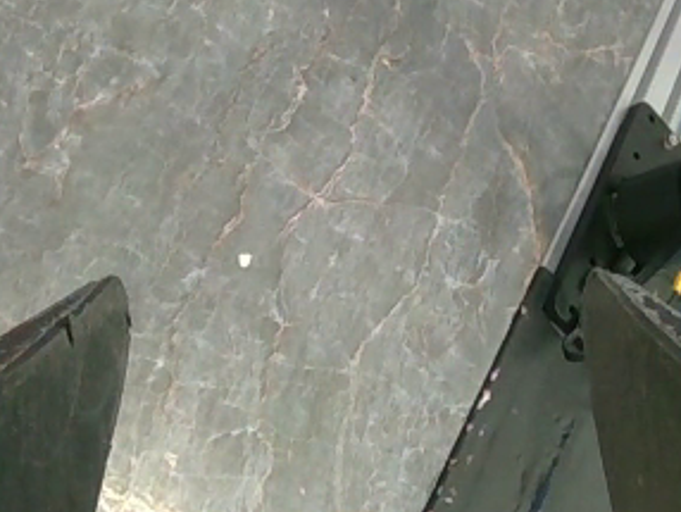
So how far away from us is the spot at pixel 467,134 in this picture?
21.9 in
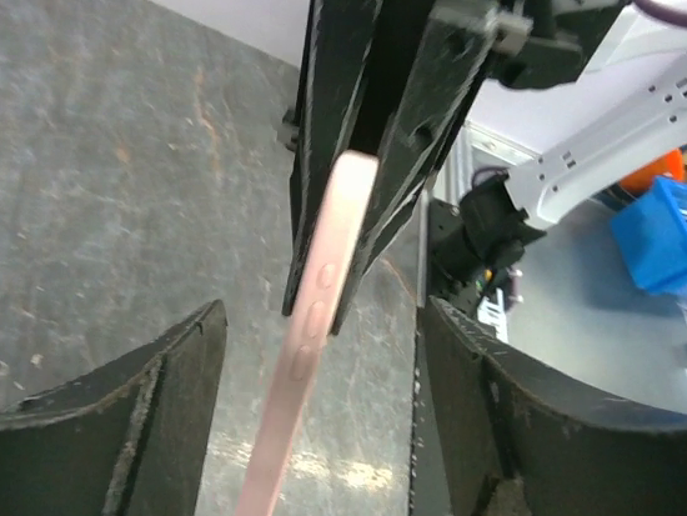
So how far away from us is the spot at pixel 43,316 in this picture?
16.0 in
